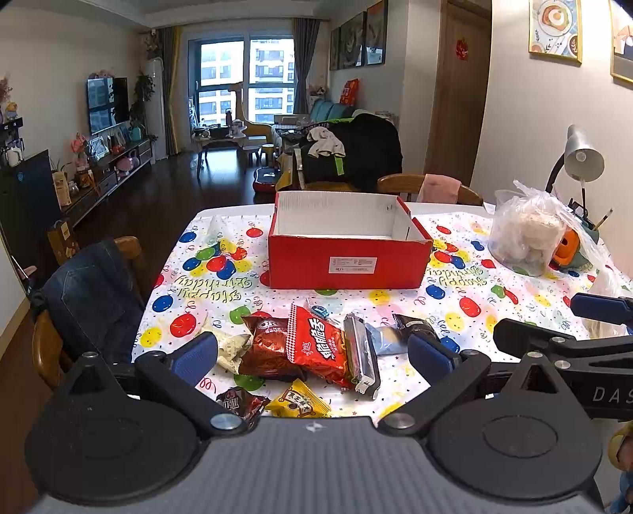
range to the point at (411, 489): 0.039 metres
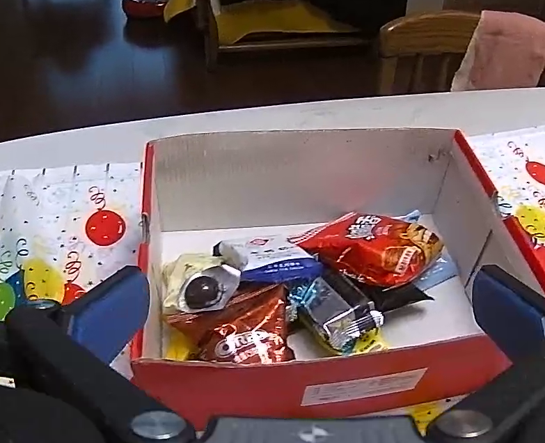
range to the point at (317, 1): 1.919 metres
